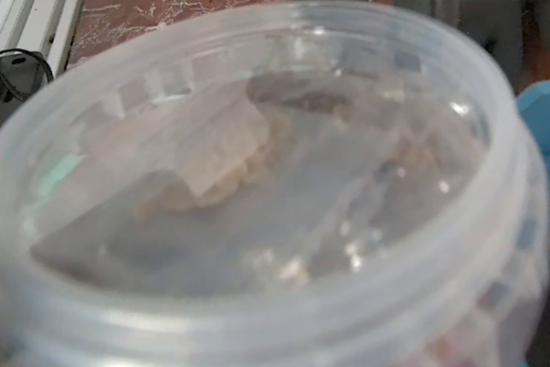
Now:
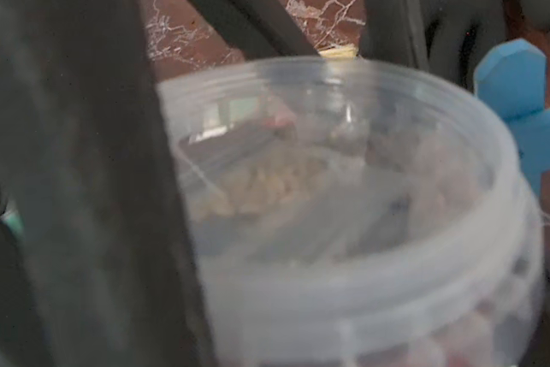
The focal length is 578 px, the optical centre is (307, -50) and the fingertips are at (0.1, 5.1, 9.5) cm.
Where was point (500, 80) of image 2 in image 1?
[536, 116]
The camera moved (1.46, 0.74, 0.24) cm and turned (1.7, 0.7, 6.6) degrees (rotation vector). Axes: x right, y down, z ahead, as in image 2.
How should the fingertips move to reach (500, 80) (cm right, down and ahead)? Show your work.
Same point in image 1: (536, 116)
Lens distortion: small
Without the rotation = (536, 116) rotated by (-1.7, -0.7, -6.6) degrees = (548, 107)
Shift in x = 548 − 500 = 48 px
Pixels from centre = 548 − 307 = 241 px
Depth = (focal length × move right − pixels from centre × move ahead) ÷ shift = (578 × 1.46 − 241 × 0.24) ÷ 48 = (843.88 − 57.84) ÷ 48 = 786.04 ÷ 48 = 16.4 cm
Right of the camera ≈ 5.5 cm
Down from the camera ≈ 3.4 cm
From the fingertips = (right, down, depth) − fingertips = (5.5, 3.4, 16.4) − (0.1, 5.1, 9.5) = (5.4, -1.7, 6.9) cm
Between the fingers? no
